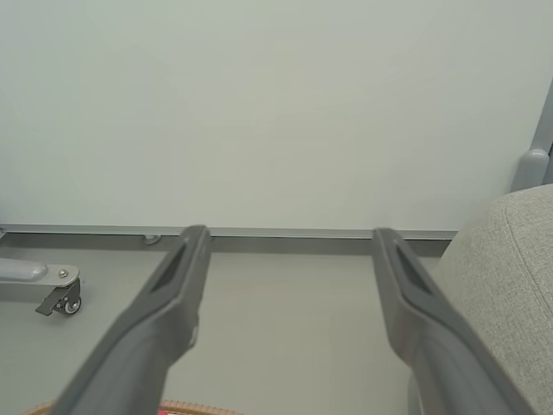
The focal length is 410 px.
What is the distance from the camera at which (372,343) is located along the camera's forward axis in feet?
2.078

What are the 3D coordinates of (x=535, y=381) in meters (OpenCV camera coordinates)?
(0.159, 0.107, 0.247)

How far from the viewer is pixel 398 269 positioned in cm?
9.3

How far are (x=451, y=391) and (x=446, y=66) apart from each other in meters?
0.572

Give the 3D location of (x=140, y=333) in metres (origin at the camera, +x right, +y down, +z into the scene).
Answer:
(-0.026, 0.024, 0.077)

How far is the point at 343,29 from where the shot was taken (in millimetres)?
539

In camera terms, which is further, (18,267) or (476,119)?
(18,267)

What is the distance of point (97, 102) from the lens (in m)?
0.634

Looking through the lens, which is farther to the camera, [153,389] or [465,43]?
[465,43]

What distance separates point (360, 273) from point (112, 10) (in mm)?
582

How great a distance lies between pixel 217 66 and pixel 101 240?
50.0cm

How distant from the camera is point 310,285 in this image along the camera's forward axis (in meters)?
0.738

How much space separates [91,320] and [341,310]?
43.2 cm

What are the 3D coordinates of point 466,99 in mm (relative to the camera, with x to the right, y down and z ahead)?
(271, -154, 576)

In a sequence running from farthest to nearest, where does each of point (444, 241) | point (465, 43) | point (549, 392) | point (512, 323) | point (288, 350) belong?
1. point (444, 241)
2. point (288, 350)
3. point (465, 43)
4. point (512, 323)
5. point (549, 392)

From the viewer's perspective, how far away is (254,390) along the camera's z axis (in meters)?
0.583

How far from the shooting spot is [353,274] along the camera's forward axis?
75.4cm

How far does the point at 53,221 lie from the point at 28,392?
321 millimetres

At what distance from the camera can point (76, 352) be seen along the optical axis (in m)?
0.656

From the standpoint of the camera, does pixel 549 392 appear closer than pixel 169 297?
No

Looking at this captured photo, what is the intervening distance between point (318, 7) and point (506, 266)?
39.2 cm

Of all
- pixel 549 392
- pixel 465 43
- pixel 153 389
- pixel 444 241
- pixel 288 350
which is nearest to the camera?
pixel 153 389

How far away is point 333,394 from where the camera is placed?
571 mm
